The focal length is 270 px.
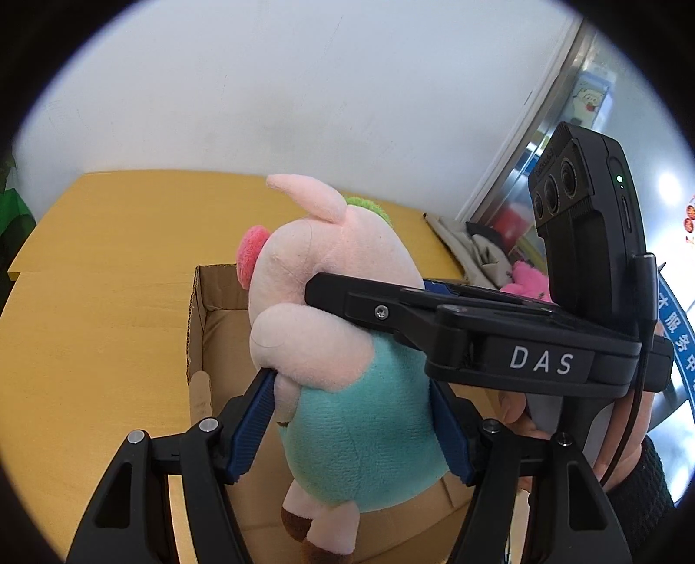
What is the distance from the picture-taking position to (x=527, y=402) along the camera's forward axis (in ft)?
0.43

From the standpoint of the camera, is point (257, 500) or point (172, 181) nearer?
point (257, 500)

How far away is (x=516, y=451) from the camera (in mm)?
58

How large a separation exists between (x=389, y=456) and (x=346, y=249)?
8.4cm

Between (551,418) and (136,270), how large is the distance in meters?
0.48

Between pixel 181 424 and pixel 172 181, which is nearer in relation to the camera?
pixel 181 424

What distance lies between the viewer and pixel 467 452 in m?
0.07

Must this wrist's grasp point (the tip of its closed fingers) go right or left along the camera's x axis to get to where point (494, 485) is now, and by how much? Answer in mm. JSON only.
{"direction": "right", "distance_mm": 38}

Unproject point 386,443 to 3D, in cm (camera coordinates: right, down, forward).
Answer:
(1.4, 5.4, 9.0)

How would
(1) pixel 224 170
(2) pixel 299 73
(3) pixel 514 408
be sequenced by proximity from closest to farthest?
(3) pixel 514 408 < (2) pixel 299 73 < (1) pixel 224 170

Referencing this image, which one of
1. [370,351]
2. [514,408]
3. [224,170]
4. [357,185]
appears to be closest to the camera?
[370,351]

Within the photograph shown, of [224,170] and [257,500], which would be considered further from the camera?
[224,170]

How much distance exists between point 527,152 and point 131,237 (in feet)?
3.90

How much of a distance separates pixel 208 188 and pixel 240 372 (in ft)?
1.48

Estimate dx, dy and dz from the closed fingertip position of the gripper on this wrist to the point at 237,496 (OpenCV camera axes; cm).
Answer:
(-10.2, 14.4, 4.8)

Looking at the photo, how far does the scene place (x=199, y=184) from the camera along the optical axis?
50.2cm

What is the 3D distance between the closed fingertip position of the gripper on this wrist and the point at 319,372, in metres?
0.04

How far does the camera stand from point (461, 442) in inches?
2.72

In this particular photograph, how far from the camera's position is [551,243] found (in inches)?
4.04

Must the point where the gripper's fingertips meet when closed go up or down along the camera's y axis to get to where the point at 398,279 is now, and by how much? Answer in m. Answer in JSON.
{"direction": "up", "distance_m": 0.044}

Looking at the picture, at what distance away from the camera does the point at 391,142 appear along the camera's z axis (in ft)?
2.35

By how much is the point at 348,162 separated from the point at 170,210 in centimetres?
53.2

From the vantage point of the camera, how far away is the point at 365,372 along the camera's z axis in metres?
0.10

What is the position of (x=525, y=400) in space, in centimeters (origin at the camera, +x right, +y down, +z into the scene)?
(10.9, 6.2, 13.1)

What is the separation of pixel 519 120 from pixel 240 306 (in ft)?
3.70

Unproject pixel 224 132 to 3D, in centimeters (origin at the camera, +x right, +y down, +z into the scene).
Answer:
(-32.1, -43.3, 53.5)

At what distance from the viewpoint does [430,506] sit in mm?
229
